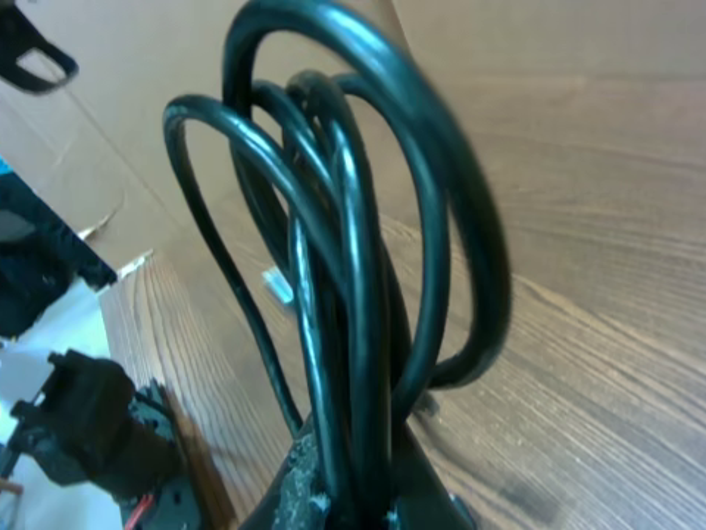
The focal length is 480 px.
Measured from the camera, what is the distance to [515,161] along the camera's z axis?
62.5 cm

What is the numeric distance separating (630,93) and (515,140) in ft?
0.523

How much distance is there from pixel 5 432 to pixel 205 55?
0.744 metres

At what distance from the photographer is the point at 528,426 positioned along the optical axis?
361 mm

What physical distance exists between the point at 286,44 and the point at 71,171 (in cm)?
46.3

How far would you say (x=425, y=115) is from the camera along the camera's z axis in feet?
0.212

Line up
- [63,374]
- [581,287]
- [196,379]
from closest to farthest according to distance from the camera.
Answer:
[63,374] < [581,287] < [196,379]

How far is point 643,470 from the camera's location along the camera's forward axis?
30.4 centimetres

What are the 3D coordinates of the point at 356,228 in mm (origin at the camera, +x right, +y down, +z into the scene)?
(1, -5, 72)

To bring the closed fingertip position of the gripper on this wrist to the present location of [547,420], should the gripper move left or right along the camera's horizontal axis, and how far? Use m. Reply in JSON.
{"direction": "right", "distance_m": 0.144}

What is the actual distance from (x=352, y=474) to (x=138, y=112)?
36.78 inches

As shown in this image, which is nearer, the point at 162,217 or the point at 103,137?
the point at 103,137

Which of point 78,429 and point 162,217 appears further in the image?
point 162,217

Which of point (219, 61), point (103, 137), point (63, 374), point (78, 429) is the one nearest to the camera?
point (78, 429)

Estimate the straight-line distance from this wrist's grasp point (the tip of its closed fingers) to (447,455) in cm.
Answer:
30.9

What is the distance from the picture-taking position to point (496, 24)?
788mm

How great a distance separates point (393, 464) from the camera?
73 mm

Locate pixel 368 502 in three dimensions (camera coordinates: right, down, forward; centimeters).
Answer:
(0.3, 3.8, 7.6)

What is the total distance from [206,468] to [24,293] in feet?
10.248

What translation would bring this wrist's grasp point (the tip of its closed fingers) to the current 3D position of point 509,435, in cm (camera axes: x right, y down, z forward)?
(11.6, 9.6, 26.7)

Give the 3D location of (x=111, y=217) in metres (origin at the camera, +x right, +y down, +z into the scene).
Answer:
(-0.441, -0.088, 0.891)

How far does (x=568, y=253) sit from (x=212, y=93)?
738mm

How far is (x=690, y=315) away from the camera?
0.363 m

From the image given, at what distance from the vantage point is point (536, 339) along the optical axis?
413mm

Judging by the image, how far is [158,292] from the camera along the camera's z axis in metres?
0.809

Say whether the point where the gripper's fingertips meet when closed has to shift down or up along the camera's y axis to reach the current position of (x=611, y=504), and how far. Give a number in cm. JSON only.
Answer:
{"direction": "down", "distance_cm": 11.9}

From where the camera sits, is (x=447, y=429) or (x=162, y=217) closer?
(x=447, y=429)
